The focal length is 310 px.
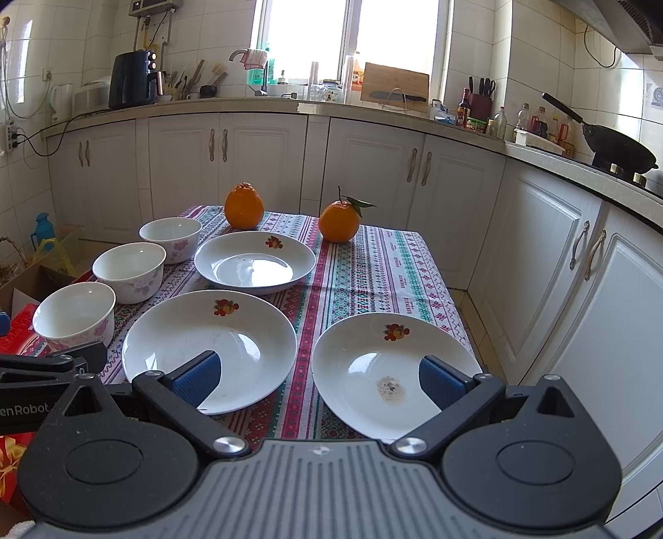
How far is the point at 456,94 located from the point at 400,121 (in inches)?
27.01

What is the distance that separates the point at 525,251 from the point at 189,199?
55.91 inches

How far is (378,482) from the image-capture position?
0.046m

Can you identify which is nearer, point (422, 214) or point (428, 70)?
point (422, 214)

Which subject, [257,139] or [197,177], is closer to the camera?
[257,139]

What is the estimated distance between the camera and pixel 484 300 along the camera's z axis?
1.208 metres

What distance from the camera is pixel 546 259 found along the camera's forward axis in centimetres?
78.0

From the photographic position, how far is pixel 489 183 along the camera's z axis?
112.8cm

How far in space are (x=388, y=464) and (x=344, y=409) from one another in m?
0.231

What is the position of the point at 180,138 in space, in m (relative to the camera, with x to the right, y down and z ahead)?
(-0.620, -0.647, 1.158)

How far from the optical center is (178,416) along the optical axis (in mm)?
65

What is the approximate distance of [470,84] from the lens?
48.89 inches

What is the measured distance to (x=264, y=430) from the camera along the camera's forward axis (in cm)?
24.6

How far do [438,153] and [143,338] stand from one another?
3.929 feet

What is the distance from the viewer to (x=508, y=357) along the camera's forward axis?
933 millimetres

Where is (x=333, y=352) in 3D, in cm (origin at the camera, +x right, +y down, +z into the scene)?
(1.4, 7.2, 32.3)

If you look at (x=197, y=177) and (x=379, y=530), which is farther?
(x=197, y=177)
